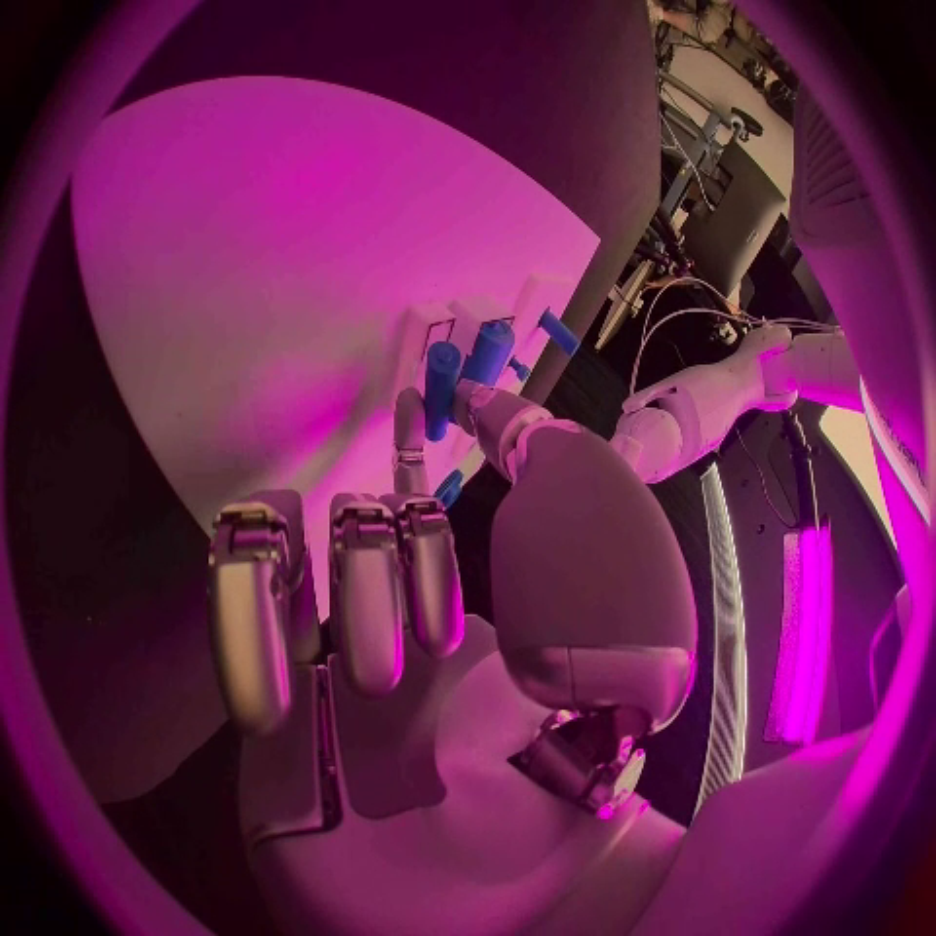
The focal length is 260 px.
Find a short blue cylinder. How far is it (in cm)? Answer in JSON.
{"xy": [492, 350], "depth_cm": 13.9}
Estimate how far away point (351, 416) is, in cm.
12.3
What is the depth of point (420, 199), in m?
0.077
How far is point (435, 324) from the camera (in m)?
0.113
